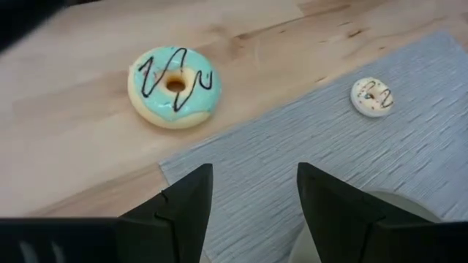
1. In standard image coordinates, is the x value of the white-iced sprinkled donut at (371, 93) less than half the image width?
No
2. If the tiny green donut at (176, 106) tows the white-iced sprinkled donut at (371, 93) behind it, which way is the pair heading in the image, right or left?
Left
